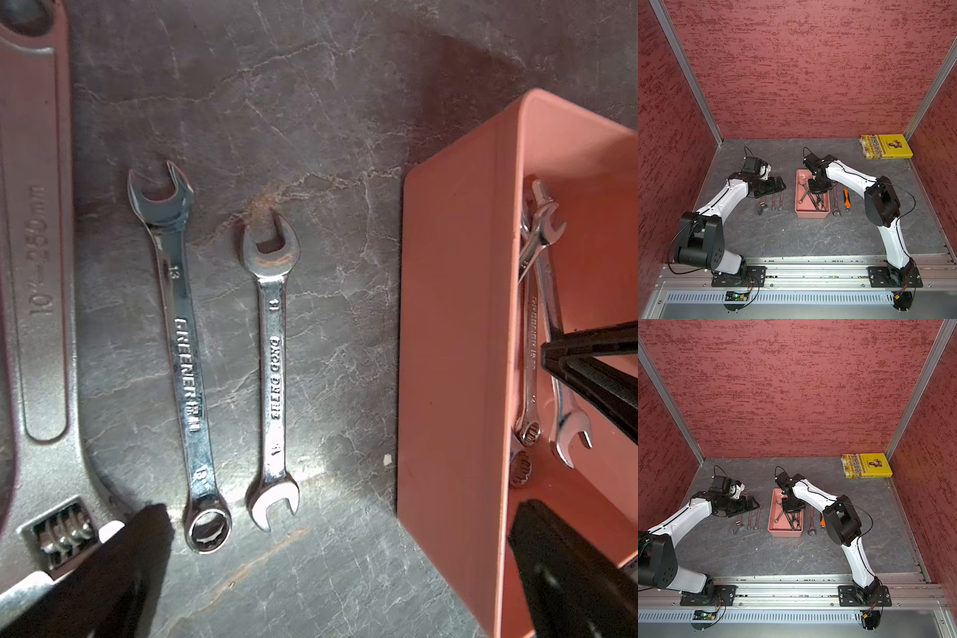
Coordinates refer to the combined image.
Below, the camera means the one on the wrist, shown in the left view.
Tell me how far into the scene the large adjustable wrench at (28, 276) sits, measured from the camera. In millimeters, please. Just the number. 138
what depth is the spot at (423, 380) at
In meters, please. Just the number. 0.198
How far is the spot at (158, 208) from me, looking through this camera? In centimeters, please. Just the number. 15.7
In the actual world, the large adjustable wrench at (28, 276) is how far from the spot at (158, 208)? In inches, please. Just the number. 2.0
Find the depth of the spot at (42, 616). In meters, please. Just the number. 0.064
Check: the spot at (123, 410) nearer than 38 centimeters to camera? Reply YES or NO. YES.
